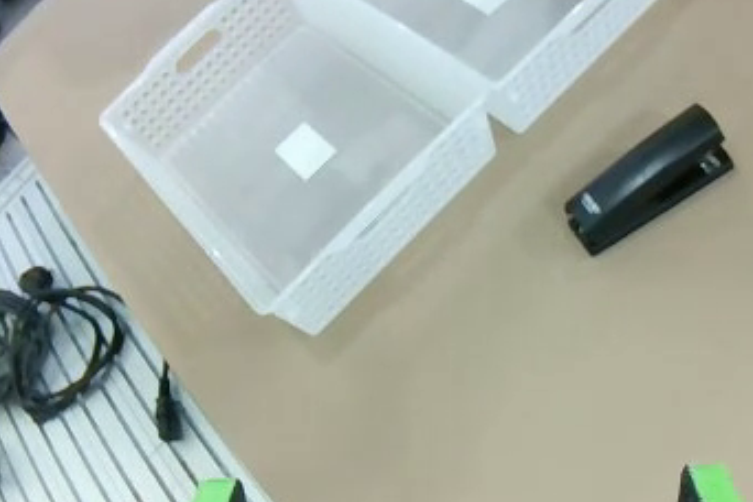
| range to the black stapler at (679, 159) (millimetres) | 493 |
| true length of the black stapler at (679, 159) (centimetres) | 11.5 |
